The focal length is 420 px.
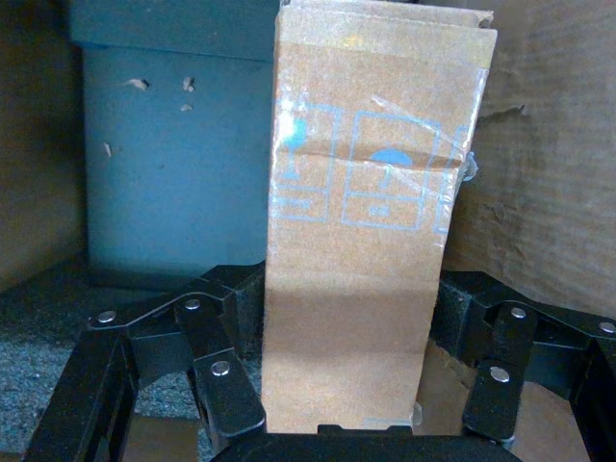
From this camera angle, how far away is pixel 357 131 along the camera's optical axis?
116 mm

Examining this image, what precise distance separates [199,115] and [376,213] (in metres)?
0.218

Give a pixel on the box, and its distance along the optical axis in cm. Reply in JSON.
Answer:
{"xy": [361, 242], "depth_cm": 12.4}

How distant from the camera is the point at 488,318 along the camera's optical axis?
0.114 meters

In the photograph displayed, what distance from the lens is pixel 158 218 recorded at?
1.066ft

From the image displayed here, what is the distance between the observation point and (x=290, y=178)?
12.0cm

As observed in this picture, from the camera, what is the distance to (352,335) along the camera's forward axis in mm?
131

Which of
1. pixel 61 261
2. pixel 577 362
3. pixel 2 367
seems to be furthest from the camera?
pixel 61 261

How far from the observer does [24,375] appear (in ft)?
0.793

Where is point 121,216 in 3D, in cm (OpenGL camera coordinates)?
(-14.3, 1.1, -32.6)

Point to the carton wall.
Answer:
(582, 144)

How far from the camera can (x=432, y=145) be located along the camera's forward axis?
0.116 m

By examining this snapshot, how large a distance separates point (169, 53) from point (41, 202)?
0.466 ft

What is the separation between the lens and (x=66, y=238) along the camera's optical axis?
0.335 m

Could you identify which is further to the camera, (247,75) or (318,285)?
(247,75)

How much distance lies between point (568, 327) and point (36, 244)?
0.332 metres

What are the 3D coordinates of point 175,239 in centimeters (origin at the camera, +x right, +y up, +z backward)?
(-10.3, -0.6, -33.0)

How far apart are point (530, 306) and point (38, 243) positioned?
324mm
